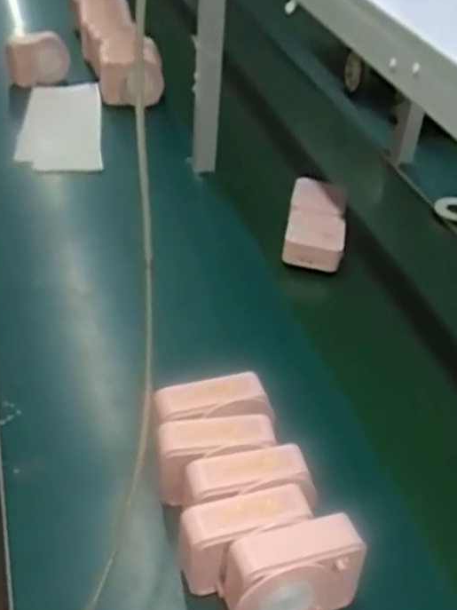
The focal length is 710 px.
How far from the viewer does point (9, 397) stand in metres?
0.895

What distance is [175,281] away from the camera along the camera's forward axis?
1293mm

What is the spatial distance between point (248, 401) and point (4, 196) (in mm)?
733

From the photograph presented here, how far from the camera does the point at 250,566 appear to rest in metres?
0.603

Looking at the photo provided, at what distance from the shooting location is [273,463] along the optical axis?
0.707 meters

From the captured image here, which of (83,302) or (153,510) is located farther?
(83,302)

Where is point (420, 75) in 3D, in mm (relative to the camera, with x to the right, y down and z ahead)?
(184, -217, 695)

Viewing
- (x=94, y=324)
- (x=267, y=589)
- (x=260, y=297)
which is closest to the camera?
(x=267, y=589)

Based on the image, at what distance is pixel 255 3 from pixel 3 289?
581 millimetres

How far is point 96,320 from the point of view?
1.026 m

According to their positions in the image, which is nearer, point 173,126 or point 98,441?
point 98,441

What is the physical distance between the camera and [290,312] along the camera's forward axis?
1187 millimetres

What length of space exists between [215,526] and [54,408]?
1.076 ft

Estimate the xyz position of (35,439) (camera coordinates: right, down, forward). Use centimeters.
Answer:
(-23.3, 16.4, 86.3)

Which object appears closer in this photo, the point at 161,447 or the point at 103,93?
the point at 161,447

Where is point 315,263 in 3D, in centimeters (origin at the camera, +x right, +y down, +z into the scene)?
(13.9, -6.5, 113.4)

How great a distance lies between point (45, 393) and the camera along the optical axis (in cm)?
90.7

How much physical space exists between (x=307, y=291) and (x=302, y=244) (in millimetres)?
102

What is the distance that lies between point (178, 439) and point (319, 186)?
2.284 ft

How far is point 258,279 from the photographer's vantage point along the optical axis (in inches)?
48.26

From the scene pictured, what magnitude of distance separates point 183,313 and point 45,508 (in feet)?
1.702

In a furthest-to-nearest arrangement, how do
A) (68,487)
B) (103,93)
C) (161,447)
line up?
(103,93) > (68,487) > (161,447)

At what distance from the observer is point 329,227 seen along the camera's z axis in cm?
117.3
